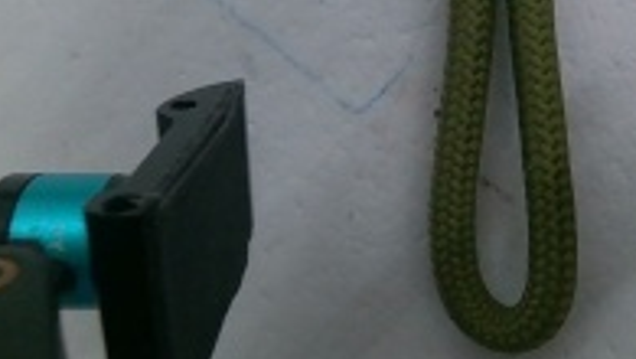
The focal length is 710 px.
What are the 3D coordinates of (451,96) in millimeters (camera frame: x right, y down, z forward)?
(21, -13, 107)

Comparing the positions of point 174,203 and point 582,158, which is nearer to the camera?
point 174,203

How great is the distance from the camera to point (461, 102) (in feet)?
0.350

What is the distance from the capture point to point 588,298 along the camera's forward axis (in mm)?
118

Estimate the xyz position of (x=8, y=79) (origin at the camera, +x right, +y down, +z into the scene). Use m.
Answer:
(-0.054, -0.018, 0.128)

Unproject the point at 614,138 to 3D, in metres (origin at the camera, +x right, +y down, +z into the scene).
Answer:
(0.049, -0.007, 0.113)

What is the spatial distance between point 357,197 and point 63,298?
0.056m

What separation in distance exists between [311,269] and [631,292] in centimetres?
5.4

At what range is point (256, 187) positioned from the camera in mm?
124

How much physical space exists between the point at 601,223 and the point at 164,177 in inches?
2.99

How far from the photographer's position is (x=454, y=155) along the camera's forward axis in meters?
0.108

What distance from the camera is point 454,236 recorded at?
0.366 ft

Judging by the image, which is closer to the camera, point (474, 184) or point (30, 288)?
point (30, 288)

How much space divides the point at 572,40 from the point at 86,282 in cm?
8.1

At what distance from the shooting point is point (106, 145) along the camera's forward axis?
0.418 ft

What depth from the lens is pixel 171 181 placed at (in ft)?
0.242

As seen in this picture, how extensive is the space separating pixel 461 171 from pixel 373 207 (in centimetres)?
1.9

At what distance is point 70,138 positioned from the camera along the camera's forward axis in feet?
0.421

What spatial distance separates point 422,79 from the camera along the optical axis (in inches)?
4.60
